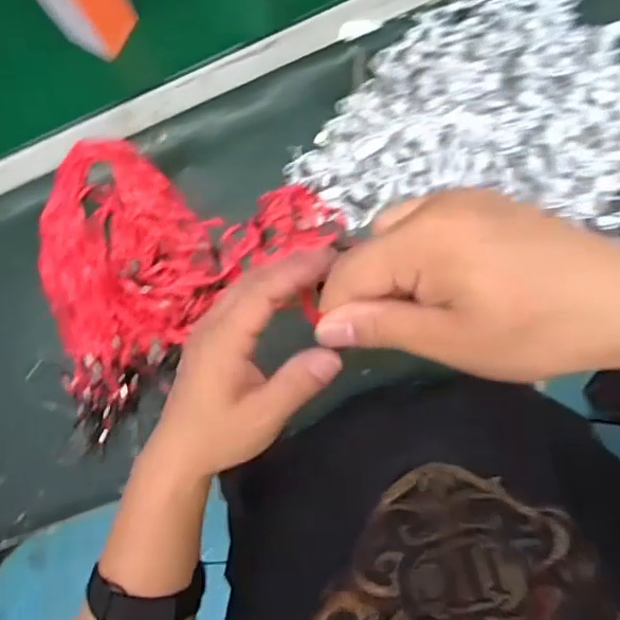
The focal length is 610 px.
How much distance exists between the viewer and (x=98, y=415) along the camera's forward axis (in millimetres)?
710

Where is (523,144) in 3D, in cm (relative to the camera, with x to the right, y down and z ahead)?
(21.1, -17.4, 67.5)

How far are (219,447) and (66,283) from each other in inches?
17.04

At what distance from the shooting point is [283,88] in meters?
0.70

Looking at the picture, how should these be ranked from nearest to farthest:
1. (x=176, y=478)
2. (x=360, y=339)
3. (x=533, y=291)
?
(x=533, y=291) < (x=360, y=339) < (x=176, y=478)

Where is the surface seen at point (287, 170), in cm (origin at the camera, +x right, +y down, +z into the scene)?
(-3.2, -16.4, 71.3)

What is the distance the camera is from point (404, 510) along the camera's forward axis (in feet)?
1.21

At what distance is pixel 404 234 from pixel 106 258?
533mm

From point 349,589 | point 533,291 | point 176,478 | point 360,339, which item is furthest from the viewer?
point 176,478

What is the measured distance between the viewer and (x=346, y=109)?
70.6 centimetres

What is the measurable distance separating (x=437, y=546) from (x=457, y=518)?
0.075ft

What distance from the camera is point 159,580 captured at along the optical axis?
1.232 ft

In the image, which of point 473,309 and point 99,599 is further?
point 99,599

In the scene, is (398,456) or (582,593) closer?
(582,593)

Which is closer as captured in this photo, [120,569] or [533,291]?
[533,291]

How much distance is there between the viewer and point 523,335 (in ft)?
0.85

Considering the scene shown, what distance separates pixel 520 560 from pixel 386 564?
0.06m

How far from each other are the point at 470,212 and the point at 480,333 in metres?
0.05

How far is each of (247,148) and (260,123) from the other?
0.03 m

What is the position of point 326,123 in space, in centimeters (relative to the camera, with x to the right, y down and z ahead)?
(1.3, -21.7, 70.9)

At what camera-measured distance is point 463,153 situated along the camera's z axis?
2.246 ft

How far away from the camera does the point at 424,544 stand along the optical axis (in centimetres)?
34.4

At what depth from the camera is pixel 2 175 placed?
0.71 metres
